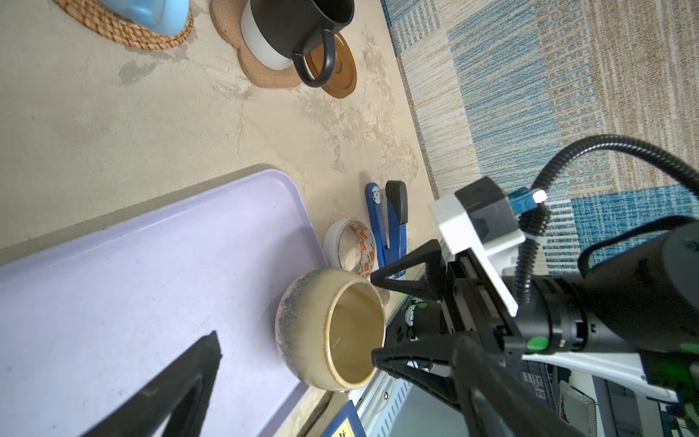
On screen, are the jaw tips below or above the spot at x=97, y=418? The jaw tips appear above the spot at x=97, y=418 in the image.
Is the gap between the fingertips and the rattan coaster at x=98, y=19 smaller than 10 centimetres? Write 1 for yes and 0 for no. 0
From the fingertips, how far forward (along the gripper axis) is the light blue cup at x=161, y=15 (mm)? 125 millimetres in the pointing direction.
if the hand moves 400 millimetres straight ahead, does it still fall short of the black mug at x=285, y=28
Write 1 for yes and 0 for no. 0
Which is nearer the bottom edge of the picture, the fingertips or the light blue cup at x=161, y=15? The fingertips are nearer the bottom of the picture than the light blue cup at x=161, y=15.
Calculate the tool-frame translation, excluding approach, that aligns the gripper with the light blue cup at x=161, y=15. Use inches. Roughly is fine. Move the gripper 4 inches to the left and 5 inches up.
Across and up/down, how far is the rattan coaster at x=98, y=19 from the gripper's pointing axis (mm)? In the tool frame, pointing the fingers straight at the rattan coaster at x=98, y=19 calls for a shift of 179 millimetres to the left and 128 millimetres up.
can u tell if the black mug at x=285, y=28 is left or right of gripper I'd say left.
